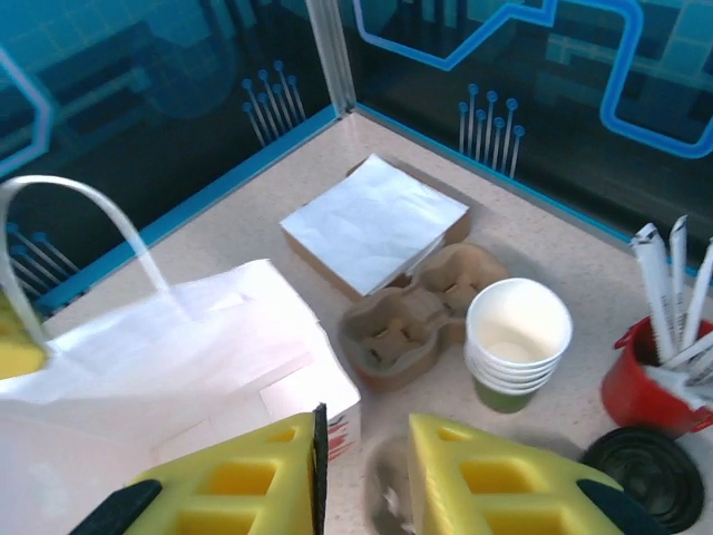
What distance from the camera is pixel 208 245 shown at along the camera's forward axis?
760mm

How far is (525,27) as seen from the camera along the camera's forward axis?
0.56m

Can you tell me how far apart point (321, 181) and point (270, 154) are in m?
0.16

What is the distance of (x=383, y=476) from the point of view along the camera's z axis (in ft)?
1.55

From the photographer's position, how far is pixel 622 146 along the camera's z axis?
1.826 feet

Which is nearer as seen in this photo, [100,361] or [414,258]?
[100,361]

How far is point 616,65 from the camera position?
19.77 inches

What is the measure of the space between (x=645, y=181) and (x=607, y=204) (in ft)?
0.23

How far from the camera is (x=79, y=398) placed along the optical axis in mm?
304

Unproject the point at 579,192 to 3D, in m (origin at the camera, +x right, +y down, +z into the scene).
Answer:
(0.333, -0.120, 0.652)

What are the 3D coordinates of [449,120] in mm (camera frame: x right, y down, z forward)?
(163, -269, 774)

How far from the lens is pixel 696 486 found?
0.39 metres

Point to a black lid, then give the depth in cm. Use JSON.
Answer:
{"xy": [646, 474], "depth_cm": 40.6}

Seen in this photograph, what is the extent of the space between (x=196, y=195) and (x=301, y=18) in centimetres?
39.3

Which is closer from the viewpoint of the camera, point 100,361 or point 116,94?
point 100,361

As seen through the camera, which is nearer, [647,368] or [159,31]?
[647,368]

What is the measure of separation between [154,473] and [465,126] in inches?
30.41

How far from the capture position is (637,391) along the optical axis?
415mm
